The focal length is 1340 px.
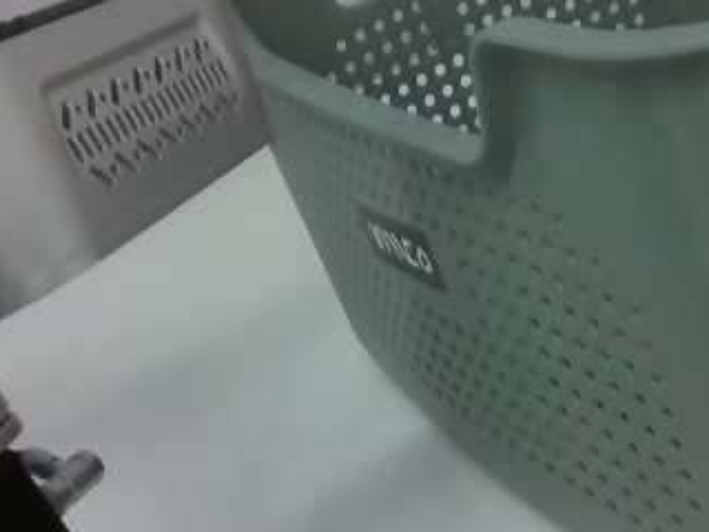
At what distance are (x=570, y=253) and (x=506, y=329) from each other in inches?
2.54

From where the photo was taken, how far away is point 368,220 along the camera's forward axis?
44.7 cm

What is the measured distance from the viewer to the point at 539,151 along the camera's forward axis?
0.989ft

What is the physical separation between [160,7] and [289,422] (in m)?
0.27

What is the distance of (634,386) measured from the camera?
0.33 m

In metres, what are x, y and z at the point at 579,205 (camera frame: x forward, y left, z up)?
(0.301, -0.051, 0.014)

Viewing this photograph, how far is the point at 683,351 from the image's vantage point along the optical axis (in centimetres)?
30.0

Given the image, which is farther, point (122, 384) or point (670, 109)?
point (122, 384)

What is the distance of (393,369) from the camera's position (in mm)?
533

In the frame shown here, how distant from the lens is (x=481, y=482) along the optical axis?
483mm

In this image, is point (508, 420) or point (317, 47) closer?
point (508, 420)

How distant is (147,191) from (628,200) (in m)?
0.11

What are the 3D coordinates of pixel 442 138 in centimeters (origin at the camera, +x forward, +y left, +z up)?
(34.2, -2.2, 3.2)

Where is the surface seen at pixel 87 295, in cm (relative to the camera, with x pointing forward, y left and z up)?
(76.2, 14.7, -1.7)

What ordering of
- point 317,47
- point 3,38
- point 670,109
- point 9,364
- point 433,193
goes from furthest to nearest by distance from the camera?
1. point 9,364
2. point 317,47
3. point 433,193
4. point 3,38
5. point 670,109

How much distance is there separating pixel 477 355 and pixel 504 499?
0.08 metres

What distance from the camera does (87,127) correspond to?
0.31 metres

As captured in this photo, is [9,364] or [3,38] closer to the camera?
[3,38]

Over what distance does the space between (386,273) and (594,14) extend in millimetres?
226

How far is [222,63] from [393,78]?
25.2 cm

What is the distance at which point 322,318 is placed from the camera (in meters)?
0.64

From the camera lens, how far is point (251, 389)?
604 millimetres

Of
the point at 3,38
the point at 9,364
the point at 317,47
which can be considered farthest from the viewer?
the point at 9,364
